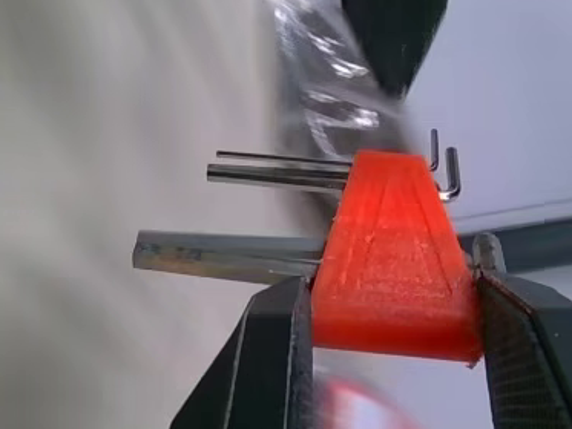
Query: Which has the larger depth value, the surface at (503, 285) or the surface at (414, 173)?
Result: My answer is the surface at (414, 173).
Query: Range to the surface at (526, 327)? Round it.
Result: Estimated at 7 centimetres.
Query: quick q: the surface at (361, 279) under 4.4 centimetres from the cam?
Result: nope
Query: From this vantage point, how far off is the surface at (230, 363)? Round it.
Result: About 7 centimetres.
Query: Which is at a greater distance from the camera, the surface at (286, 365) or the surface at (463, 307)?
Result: My answer is the surface at (463, 307).
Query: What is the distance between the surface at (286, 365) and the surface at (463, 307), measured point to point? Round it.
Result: 4 centimetres
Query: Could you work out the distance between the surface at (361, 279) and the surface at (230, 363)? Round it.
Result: Approximately 3 centimetres.
